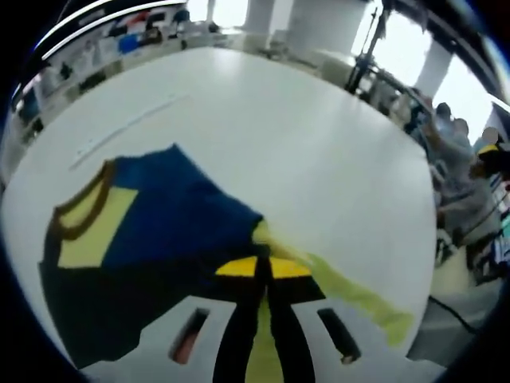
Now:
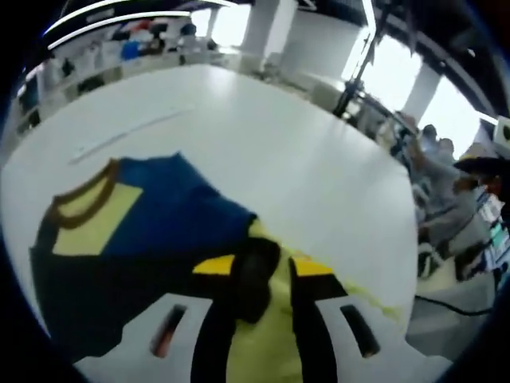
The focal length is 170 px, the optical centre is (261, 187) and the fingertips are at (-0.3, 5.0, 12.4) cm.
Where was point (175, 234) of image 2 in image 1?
[173, 240]
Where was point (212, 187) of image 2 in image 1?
[212, 183]
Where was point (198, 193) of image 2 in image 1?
[197, 190]
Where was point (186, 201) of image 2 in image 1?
[184, 200]
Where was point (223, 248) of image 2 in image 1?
[228, 250]
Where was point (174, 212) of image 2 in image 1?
[171, 215]
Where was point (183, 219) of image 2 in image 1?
[181, 222]
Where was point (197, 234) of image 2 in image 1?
[196, 239]
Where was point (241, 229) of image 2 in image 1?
[244, 229]
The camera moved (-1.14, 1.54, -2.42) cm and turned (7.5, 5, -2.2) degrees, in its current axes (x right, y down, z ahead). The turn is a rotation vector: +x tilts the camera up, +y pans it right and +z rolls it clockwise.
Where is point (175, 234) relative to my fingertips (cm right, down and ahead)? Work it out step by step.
In image 1: (173, 240)
Lens distortion: too large to triangulate
Depth ≈ 14.5 cm
Right of the camera ≈ -8.3 cm
Down from the camera ≈ 4.5 cm
Offset = (right, down, depth) - fingertips = (-8.3, 4.5, 14.5) - (-0.3, 5.0, 12.4) = (-8.0, -0.5, 2.1) cm
If I closed now, would that point be between the fingertips? no
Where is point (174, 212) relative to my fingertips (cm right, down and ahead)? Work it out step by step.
In image 1: (171, 215)
Lens distortion: large, but it has little effect on this depth
Corrected for the turn = (171, 215) rotated by (-7.5, -5, 2.2) degrees = (146, 237)
Shift in x = 146 - 174 = -28 px
Pixels from centre = 146 - 261 = -115 px
Depth = (focal length × move right - pixels from centre × move ahead) / shift = (170 × (-1.14) - (-115) × (-2.42)) / (-28) = (-193.8 - 278.3) / (-28) = -472.1 / (-28) = 16.9 cm
Right of the camera ≈ -9.6 cm
Down from the camera ≈ 2.7 cm
Offset = (right, down, depth) - fingertips = (-9.6, 2.7, 16.9) - (-0.3, 5.0, 12.4) = (-9.3, -2.3, 4.5) cm
If I closed now, would that point be between the fingertips? no
